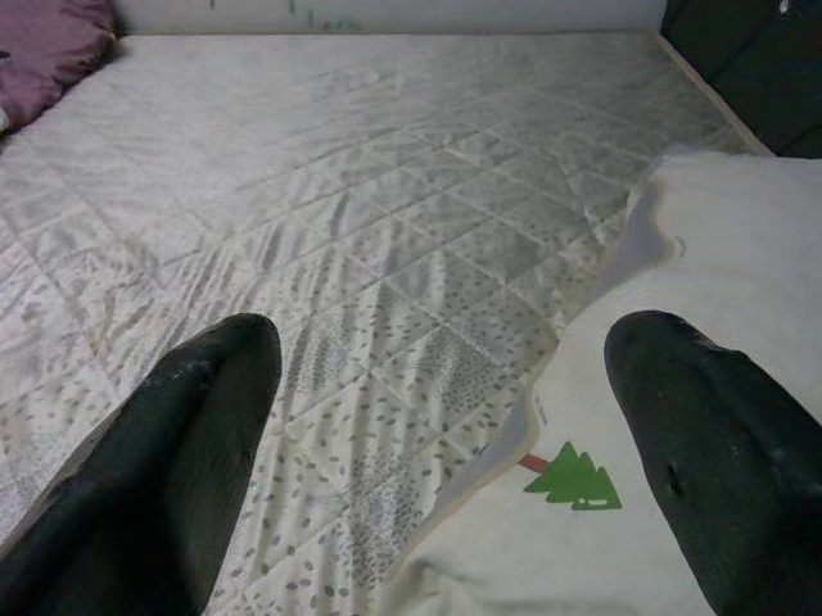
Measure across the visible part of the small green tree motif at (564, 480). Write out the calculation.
Physical size ~ 3.6 cm
Endpoints: (546, 463), (597, 510)
Size in pixels = sqrt((597 - 546)**2 + (510 - 463)**2) = 69 px
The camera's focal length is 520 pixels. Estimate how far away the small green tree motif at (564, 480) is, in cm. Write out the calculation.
Depth = focal length * physical size / size in pixels = 520 * 3.6 / 69 = 27.1 cm
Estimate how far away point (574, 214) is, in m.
0.683
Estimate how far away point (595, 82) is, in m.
0.971
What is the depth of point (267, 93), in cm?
97.4
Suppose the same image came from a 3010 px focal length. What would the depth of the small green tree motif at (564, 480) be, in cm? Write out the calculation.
Depth = focal length * physical size / size in pixels = 3010 * 3.6 / 69 = 157.0 cm
